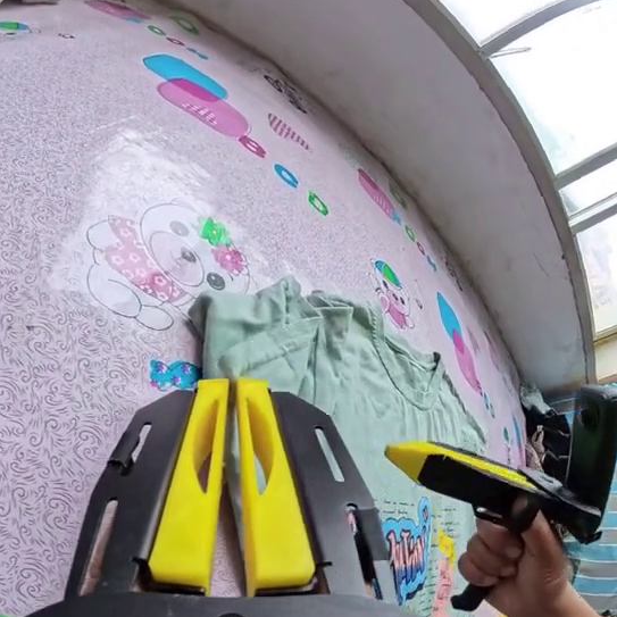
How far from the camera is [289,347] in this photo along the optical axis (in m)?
0.26

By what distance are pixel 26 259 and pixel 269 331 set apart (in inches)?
7.24

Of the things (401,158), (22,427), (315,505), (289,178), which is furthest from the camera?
(401,158)

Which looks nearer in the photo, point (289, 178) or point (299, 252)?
point (299, 252)

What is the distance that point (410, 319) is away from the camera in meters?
0.56

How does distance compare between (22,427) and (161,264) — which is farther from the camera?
(161,264)

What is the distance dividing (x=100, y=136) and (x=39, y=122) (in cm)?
6.2

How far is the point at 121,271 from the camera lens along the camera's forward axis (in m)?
0.20

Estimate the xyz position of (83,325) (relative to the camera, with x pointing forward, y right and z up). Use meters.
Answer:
(0.161, -0.133, -0.004)

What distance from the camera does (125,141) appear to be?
267mm

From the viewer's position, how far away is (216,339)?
0.21m

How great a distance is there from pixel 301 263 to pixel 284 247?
0.087 ft

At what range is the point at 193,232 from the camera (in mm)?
269

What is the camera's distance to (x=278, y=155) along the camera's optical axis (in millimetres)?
490

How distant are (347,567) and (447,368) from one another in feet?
2.06

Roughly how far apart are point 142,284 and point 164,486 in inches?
6.89

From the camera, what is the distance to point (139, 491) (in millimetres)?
61

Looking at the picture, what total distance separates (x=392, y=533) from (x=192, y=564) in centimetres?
32.4

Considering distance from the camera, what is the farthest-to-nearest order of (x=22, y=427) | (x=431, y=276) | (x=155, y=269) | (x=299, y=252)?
(x=431, y=276), (x=299, y=252), (x=155, y=269), (x=22, y=427)

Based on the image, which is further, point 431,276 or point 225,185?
point 431,276

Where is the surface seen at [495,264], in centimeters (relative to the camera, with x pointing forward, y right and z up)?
(122.3, 75.6, 20.6)

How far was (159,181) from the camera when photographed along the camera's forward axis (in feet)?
0.89

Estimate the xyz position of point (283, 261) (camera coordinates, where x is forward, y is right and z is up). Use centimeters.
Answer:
(34.7, -2.5, 5.0)
